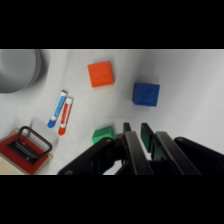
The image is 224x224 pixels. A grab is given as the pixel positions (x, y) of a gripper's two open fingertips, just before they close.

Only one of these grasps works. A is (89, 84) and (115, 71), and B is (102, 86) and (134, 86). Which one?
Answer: A

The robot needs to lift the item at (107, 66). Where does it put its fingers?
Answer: [[87, 78], [116, 73]]

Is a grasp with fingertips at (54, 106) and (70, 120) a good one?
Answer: Yes

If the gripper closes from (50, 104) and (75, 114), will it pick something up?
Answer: Yes

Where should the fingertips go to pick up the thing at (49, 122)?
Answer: [[51, 110], [72, 116]]

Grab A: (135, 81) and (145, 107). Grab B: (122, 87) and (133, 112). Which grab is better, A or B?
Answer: A

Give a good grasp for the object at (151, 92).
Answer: [[143, 107], [147, 80]]

